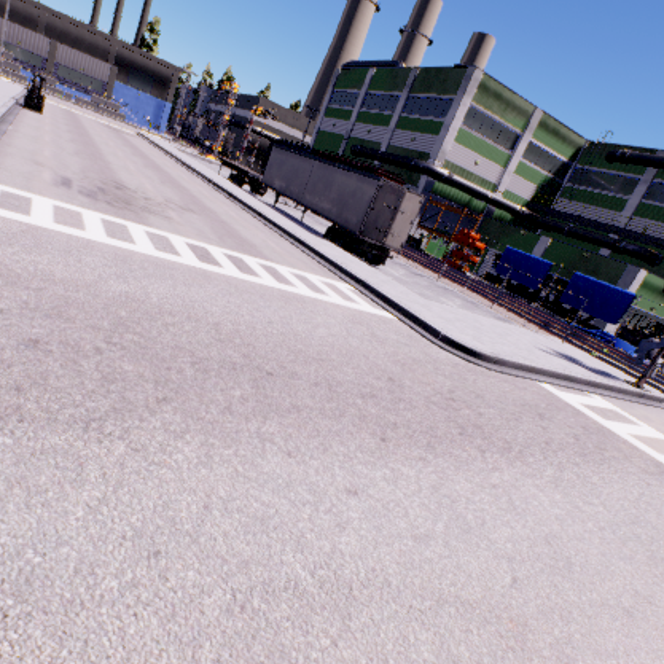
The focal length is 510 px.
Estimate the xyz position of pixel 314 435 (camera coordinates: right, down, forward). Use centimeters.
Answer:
(-22, 124, 597)

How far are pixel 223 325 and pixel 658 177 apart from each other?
163 ft

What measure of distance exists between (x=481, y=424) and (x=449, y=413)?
1.98 feet

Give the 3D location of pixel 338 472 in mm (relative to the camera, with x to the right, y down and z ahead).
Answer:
(54, 1510, 5397)

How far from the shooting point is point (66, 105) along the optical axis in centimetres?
5656

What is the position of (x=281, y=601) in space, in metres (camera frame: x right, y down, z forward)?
(-0.36, 1.88, 3.43)

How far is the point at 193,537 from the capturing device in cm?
366

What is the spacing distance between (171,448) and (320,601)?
1.94m

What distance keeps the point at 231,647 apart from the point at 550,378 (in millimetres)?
13628

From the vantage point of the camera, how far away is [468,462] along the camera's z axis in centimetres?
704

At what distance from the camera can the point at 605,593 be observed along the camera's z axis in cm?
527

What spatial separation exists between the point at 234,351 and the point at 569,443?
6.55 m

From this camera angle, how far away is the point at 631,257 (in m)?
44.7

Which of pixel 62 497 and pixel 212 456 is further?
pixel 212 456

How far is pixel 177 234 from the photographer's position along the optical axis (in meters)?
13.8

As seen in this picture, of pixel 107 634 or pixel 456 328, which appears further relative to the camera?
pixel 456 328

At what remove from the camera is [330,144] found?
6130 cm

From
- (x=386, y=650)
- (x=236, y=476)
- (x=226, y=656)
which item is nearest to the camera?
(x=226, y=656)

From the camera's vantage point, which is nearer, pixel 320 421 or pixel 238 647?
pixel 238 647

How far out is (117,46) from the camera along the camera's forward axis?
263ft

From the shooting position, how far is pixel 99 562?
3.11 m

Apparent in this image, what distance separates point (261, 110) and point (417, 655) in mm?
84981

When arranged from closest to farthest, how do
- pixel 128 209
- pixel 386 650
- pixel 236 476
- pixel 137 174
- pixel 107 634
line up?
pixel 107 634, pixel 386 650, pixel 236 476, pixel 128 209, pixel 137 174
